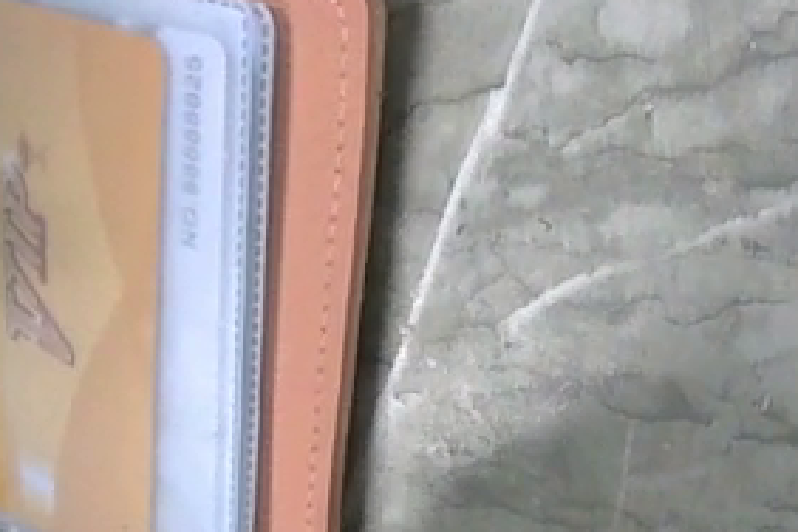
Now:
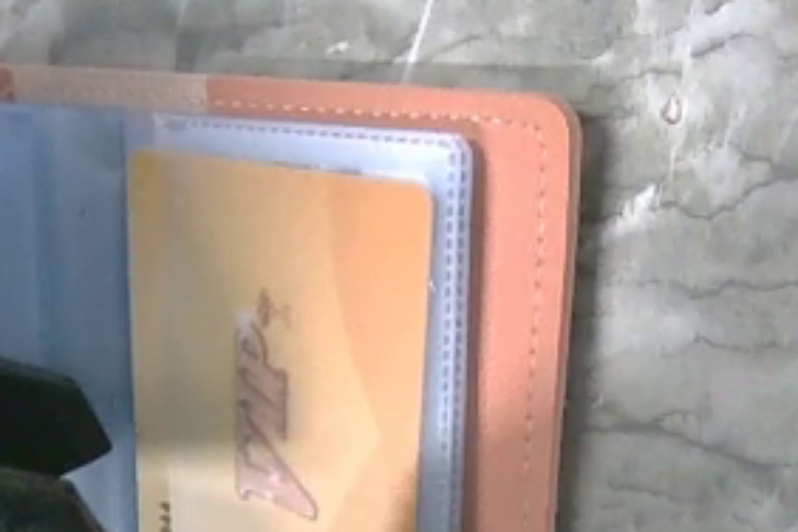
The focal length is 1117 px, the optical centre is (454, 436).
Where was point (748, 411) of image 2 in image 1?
out of view
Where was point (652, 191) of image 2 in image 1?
out of view
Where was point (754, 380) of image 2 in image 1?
out of view
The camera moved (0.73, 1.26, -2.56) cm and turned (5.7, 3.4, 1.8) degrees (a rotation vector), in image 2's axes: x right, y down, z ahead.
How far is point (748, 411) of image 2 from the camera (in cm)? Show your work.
Same point in image 1: out of view, so can't triangulate
Estimated depth ≈ 14.0 cm
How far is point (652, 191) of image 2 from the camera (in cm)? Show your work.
Same point in image 1: out of view, so can't triangulate
Estimated depth ≈ 13.9 cm
